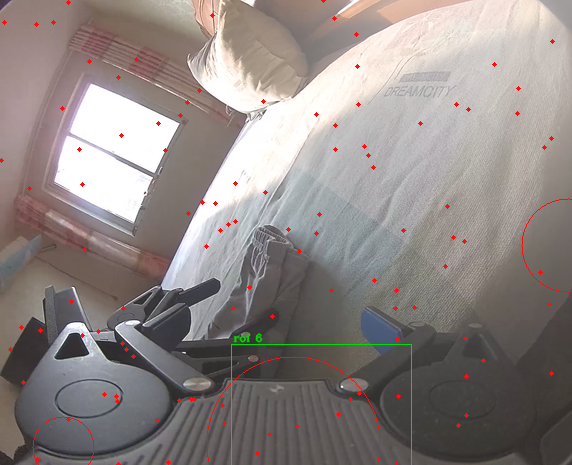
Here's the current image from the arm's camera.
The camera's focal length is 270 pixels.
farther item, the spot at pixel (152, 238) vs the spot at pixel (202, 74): the spot at pixel (152, 238)
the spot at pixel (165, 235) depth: 2.74 meters
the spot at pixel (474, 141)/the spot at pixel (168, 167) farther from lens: the spot at pixel (168, 167)
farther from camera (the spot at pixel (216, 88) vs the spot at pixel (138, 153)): the spot at pixel (138, 153)
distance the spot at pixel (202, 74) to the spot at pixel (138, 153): 2.01 meters
